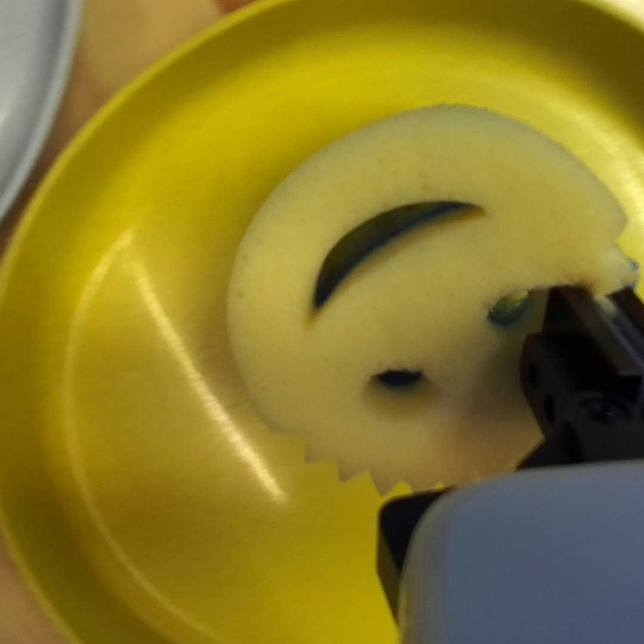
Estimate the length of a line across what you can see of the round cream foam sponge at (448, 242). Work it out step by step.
True size ≈ 9.7 cm
Endpoints: (316, 458), (522, 123)
Size in pixels = sqrt((522 - 316)^2 + (458 - 123)^2) = 393 px
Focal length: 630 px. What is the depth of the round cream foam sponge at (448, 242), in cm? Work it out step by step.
Depth = focal length * true size / size in pixels = 630 * 9.7 / 393 = 15.5 cm
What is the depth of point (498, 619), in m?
0.063
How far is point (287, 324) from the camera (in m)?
0.153
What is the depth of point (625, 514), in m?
0.072
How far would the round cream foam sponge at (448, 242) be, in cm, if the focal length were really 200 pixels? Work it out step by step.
Depth = focal length * true size / size in pixels = 200 * 9.7 / 393 = 4.9 cm
